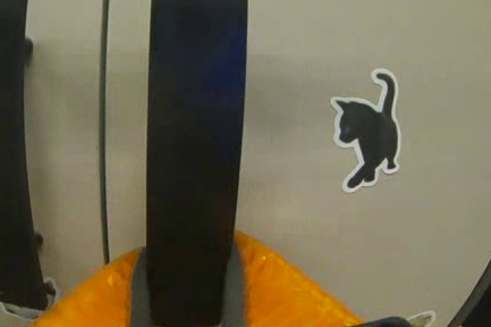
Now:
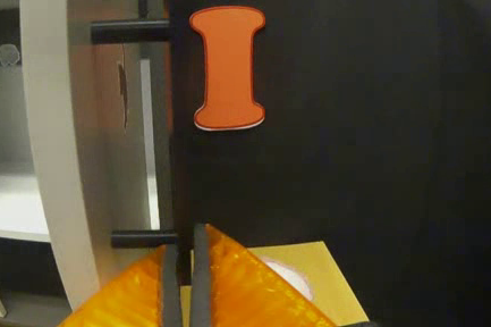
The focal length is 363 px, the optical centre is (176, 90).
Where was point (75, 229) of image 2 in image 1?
moved
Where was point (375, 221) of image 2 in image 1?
hidden
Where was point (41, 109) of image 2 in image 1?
moved
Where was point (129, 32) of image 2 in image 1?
moved
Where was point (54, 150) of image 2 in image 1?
moved
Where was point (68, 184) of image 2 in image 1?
moved
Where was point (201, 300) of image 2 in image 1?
on the gripper
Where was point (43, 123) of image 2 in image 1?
moved
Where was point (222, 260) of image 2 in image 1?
on the gripper
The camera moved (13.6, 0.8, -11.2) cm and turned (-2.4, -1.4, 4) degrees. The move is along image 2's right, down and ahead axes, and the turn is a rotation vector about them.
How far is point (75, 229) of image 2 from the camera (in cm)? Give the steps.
In image 1: it moved, so can't triangulate
Depth by eye ≈ 9.9 cm
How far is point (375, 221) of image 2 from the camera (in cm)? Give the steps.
In image 1: hidden, so can't triangulate
Depth by eye ≈ 48.9 cm
